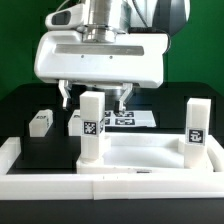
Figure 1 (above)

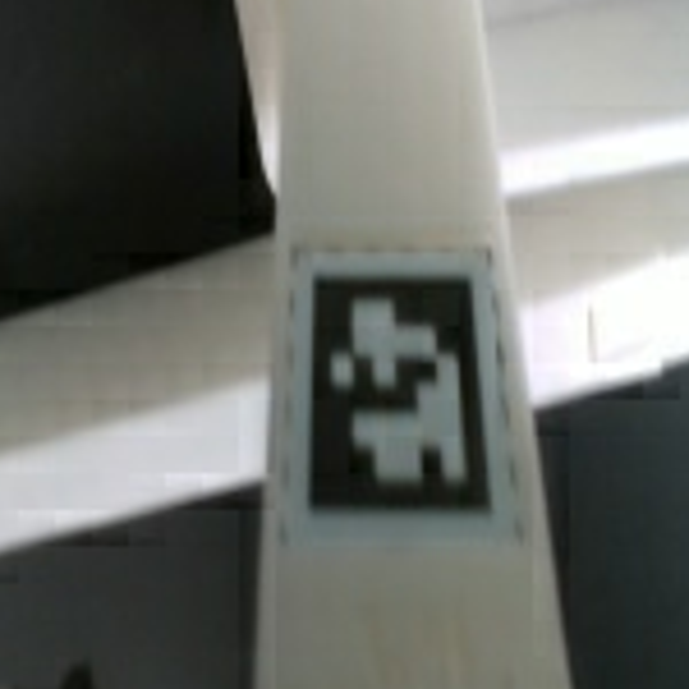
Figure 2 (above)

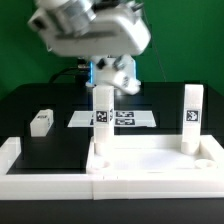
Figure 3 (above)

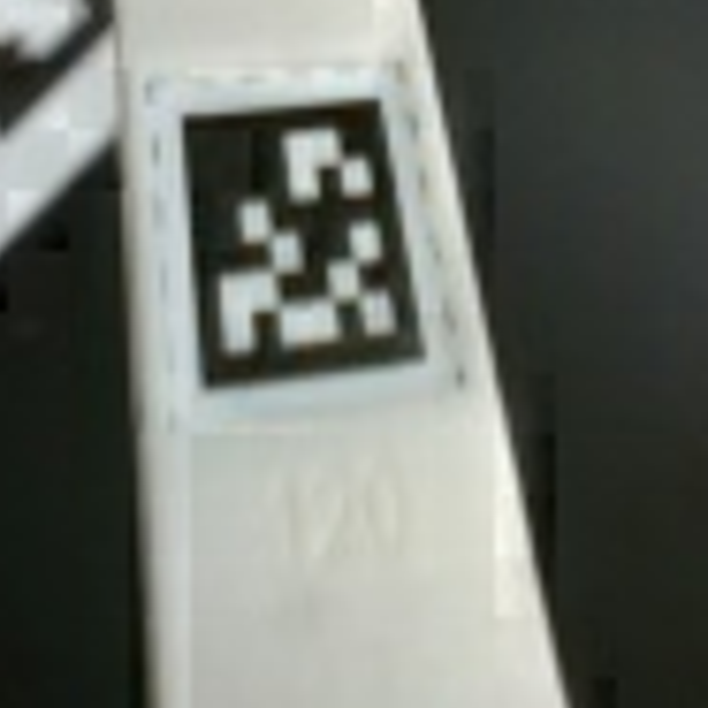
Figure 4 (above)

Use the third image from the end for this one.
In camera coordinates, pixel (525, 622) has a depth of 7 cm.
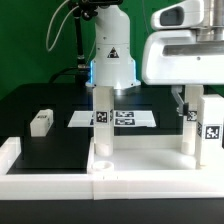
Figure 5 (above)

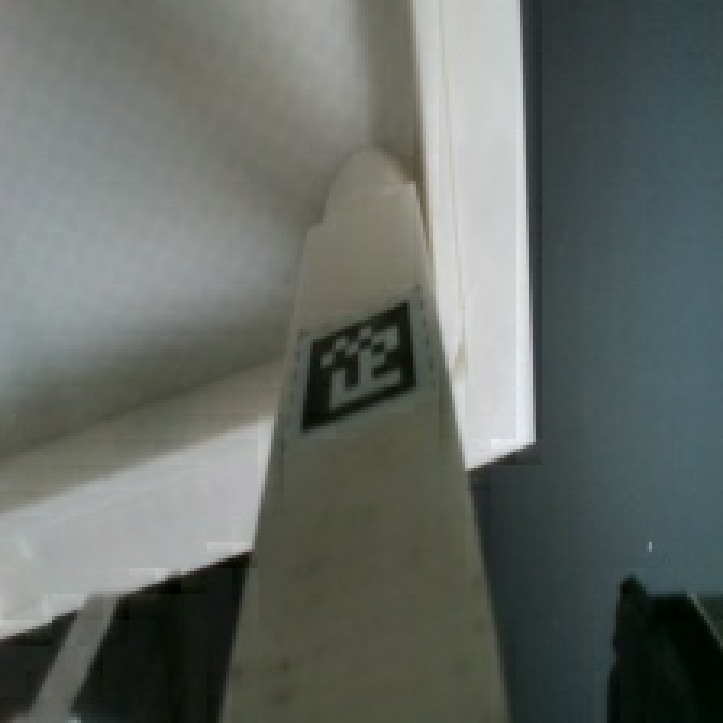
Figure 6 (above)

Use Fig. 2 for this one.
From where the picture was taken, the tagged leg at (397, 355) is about 9 cm away.
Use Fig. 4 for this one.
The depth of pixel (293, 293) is 10 cm.
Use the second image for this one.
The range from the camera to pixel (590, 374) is 17 cm.
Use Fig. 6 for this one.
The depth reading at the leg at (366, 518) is 8 cm.
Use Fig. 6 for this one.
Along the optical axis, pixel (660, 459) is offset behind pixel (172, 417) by 3 cm.
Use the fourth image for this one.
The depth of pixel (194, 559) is 9 cm.
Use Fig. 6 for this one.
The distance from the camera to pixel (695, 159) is 18 cm.
